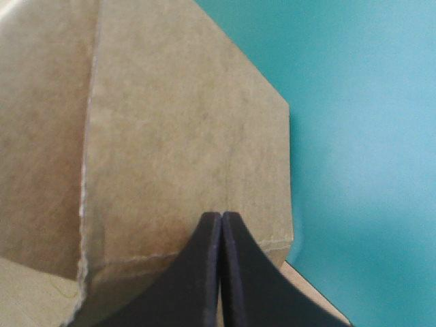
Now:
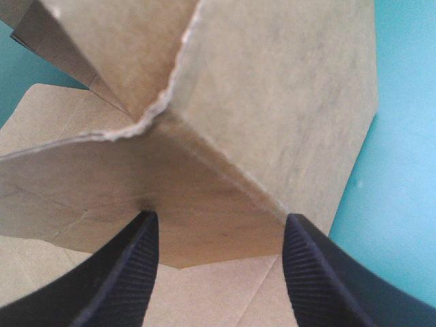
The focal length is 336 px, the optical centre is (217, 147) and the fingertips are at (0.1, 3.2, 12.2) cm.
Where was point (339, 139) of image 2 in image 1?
[263, 157]
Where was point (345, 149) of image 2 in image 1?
[273, 159]
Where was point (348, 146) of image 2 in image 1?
[275, 155]
